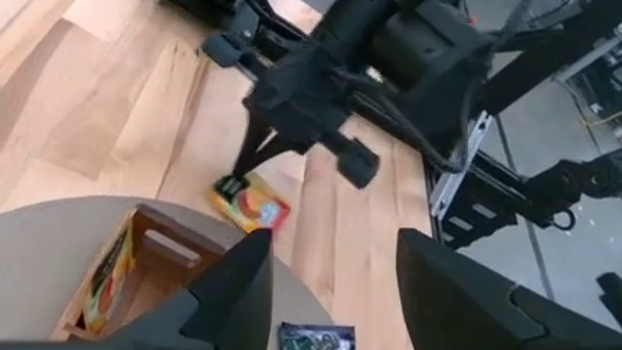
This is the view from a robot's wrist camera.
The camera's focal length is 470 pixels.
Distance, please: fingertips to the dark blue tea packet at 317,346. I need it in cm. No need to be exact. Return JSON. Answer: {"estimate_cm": 30}
